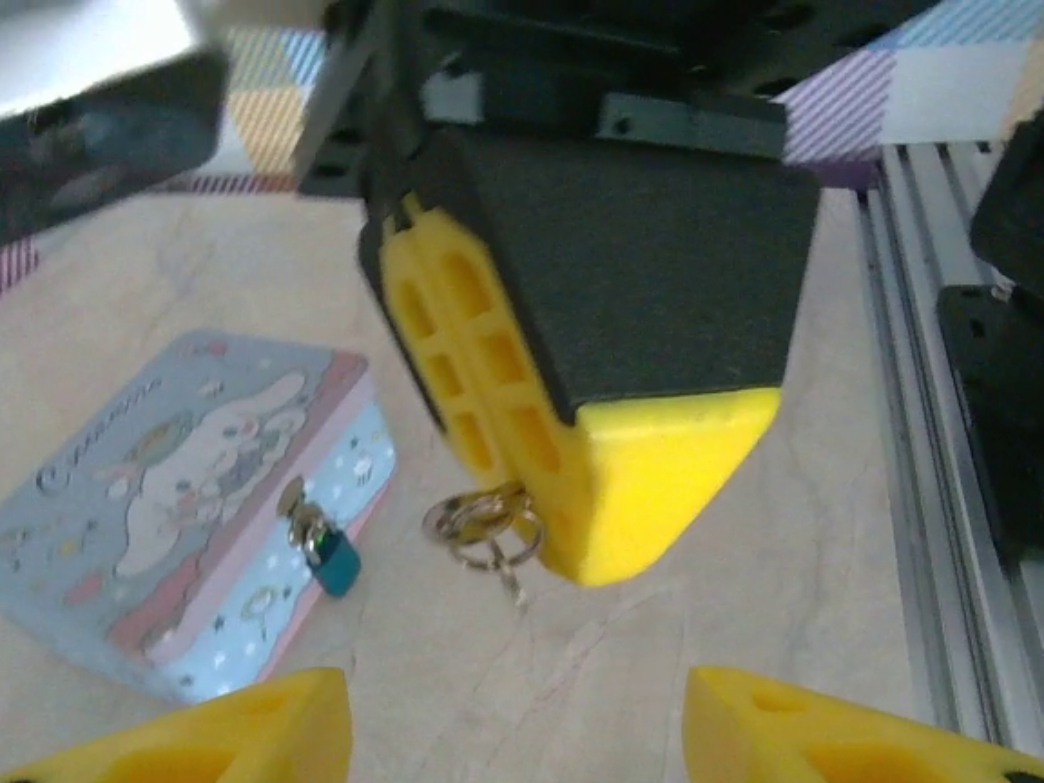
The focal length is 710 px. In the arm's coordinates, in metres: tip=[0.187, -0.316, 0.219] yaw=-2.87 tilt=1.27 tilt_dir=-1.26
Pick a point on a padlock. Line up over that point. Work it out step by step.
Padlock: at (328, 557)
Spot straight below the gripper: below the picture
Error right in the picture ≈ -0.111 m
Error up in the picture ≈ 0.165 m
Picture right, in the arm's axes = (cos(yaw), sin(yaw)) = (cos(-2.87), sin(-2.87)) = (-0.963, -0.268)
Picture up, in the arm's axes = (-sin(yaw), cos(yaw)) = (0.268, -0.963)
Move = error right × picture right + error up × picture up = -0.111 × (-0.963, -0.268) + 0.165 × (0.268, -0.963) = (0.151, -0.129) m
Target = tip + move = (0.187, -0.316) + (0.151, -0.129) = (0.338, -0.445) m
Length of the move = √(0.151² + (-0.129)²) = 0.199 m
Lined up already (within 0.02 m)? 0.199 ≥ 0.02, so no
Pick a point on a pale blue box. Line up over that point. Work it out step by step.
Pale blue box: at (140, 526)
Spot straight below the gripper: below the picture
Error right in the picture ≈ -0.177 m
Error up in the picture ≈ 0.152 m
Picture right, in the arm's axes = (cos(yaw), sin(yaw)) = (cos(-2.87), sin(-2.87)) = (-0.963, -0.268)
Picture up, in the arm's axes = (-sin(yaw), cos(yaw)) = (0.268, -0.963)
Move = error right × picture right + error up × picture up = -0.177 × (-0.963, -0.268) + 0.152 × (0.268, -0.963) = (0.211, -0.099) m
Target = tip + move = (0.187, -0.316) + (0.211, -0.099) = (0.398, -0.415) m
Length of the move = √(0.211² + (-0.099)²) = 0.233 m
Lined up already (within 0.02 m)? 0.233 ≥ 0.02, so no
